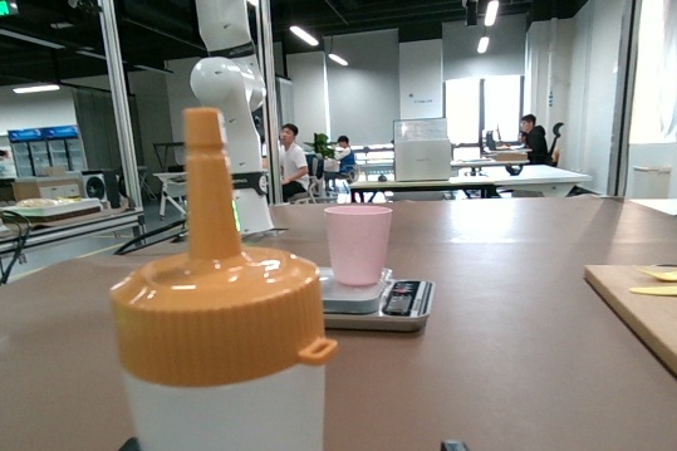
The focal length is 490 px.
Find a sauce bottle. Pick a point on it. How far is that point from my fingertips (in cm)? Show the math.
Where the fingertips would meet: pixel (301, 450), depth ≈ 16.4 cm
Sauce bottle: pixel (230, 435), depth ≈ 11.8 cm
Forward = object depth − fingertip depth = 11.8 − 16.4 = -4.6 cm
Right of the fingertips ≈ -1.4 cm
Down from the fingertips ≈ -2.0 cm
Distance = √(forward² + right² + down²) = √((-4.6)² + (-1.4)² + (-2.0)²) = 5.2 cm
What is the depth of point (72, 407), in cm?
38.6
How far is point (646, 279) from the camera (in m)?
0.590
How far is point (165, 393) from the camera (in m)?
0.116
